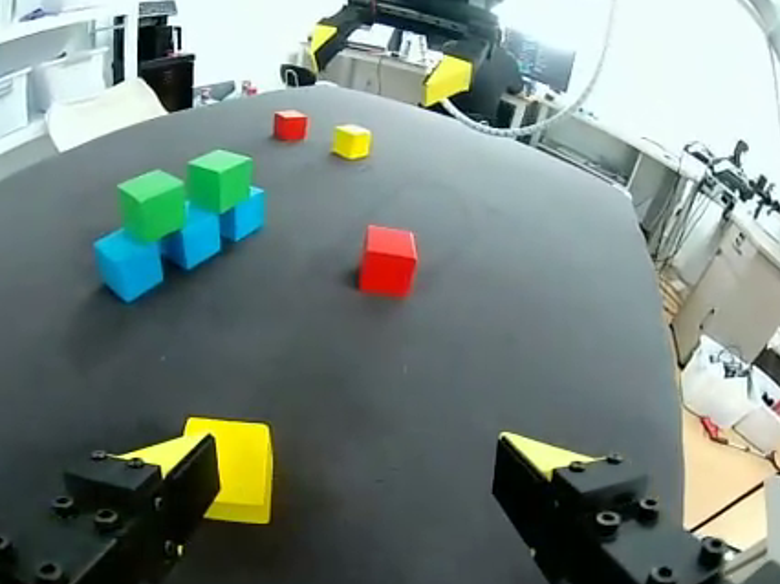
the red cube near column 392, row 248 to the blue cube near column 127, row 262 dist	0.153m
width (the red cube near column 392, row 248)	0.031m
